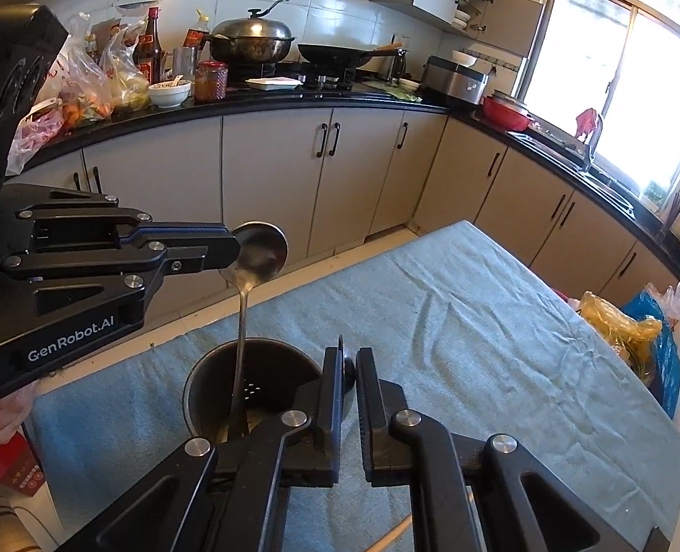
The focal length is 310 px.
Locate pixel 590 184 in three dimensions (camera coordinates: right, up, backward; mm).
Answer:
(1085, 397, -980)

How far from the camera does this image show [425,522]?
0.143 ft

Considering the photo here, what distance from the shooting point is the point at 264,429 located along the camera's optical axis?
0.072 m

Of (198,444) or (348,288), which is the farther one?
(348,288)

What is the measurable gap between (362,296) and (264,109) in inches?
27.20

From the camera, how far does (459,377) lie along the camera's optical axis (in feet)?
0.967

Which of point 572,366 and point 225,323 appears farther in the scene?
point 572,366

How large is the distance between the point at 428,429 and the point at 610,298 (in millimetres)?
1496

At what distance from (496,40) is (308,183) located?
1.591 metres

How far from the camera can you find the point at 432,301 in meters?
0.371

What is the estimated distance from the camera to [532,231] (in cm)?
123.6

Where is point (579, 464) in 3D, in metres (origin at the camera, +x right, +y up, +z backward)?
(0.271, -0.215, -0.223)

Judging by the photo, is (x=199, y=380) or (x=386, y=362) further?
(x=386, y=362)

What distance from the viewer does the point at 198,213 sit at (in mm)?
864

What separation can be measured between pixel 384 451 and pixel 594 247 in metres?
1.442

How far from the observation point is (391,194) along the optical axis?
4.927 feet

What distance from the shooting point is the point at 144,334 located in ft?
3.243
